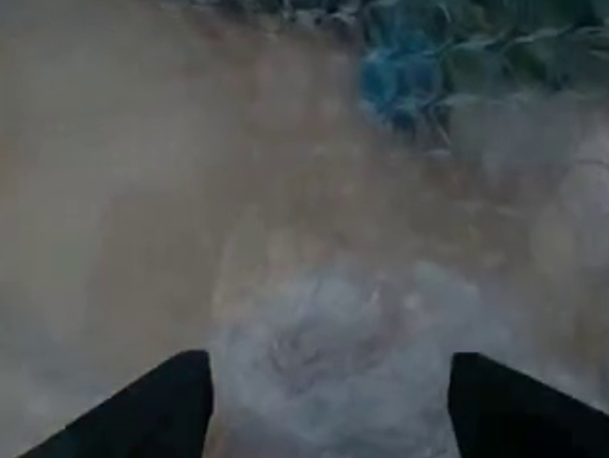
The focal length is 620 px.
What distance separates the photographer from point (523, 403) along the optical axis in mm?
83

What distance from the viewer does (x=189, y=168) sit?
0.354 meters

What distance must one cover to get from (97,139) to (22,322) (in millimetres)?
137

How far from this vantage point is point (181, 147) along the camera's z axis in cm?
36.7

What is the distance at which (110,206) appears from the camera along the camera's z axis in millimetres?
311

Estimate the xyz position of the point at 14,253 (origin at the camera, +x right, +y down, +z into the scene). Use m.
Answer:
(-0.129, 0.010, 0.267)

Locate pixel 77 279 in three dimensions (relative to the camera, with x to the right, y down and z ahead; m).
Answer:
(-0.101, 0.022, 0.269)

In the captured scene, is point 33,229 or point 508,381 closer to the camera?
point 508,381

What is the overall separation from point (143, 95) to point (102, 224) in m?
0.126

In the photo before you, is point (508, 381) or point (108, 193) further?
point (108, 193)

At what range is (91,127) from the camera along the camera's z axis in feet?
1.165

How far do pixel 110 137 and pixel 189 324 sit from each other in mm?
139

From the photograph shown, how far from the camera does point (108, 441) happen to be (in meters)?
0.066

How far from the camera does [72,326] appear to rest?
249mm

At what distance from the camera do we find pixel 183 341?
0.262 metres

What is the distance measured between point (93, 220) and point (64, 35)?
185 millimetres

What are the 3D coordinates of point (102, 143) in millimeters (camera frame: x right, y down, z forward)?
(-114, -48, 348)

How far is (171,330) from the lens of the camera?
10.45 inches

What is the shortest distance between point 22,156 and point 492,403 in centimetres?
29.3

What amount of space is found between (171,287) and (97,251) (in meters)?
0.039
